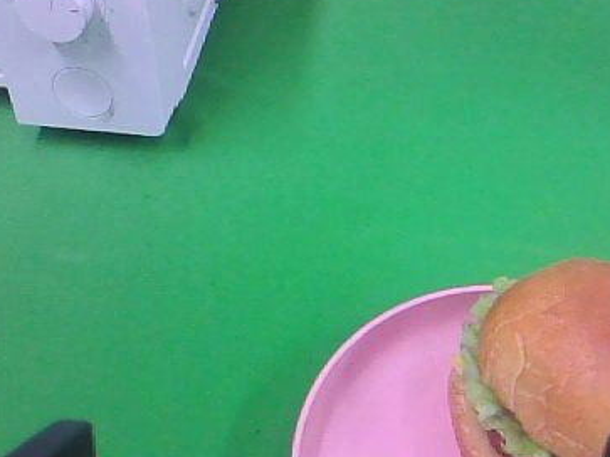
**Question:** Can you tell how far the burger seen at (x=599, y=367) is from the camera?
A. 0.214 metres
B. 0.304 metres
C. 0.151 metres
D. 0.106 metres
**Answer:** B. 0.304 metres

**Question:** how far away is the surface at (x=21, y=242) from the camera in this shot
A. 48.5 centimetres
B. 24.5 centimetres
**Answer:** A. 48.5 centimetres

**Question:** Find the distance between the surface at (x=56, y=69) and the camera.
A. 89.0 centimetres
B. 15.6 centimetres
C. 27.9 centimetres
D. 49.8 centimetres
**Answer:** D. 49.8 centimetres

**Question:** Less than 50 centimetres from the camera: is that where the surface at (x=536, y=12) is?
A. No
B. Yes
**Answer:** A. No

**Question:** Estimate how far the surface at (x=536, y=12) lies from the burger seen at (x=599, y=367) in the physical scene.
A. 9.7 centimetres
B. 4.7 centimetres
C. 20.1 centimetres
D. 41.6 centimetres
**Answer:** D. 41.6 centimetres

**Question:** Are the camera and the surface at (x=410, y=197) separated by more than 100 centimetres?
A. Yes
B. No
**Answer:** B. No

